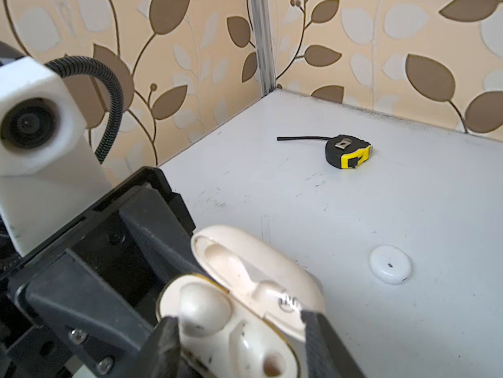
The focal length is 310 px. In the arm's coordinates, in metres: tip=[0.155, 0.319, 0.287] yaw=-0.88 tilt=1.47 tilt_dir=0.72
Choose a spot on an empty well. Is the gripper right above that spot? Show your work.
Empty well: pixel (272, 367)
Going straight down, the gripper lands at: (244, 348)
Gap right in the image ≈ 0.008 m
Gap up in the image ≈ -0.003 m
Image right, in the arm's axes = (cos(yaw), sin(yaw)) = (cos(-0.88), sin(-0.88)) = (0.637, -0.771)
Image up, in the arm's axes = (-sin(yaw), cos(yaw)) = (0.771, 0.637)
Move = gap right * image right + gap up * image up = 0.008 * (0.637, -0.771) + (-0.003) * (0.771, 0.637) = (0.003, -0.008) m
Target = tip + move = (0.155, 0.319) + (0.003, -0.008) = (0.158, 0.311) m
Distance to move = sqrt(0.003^2 + (-0.008)^2) = 0.009 m
Lined up (within 0.02 m)? 0.009 < 0.02, so yes
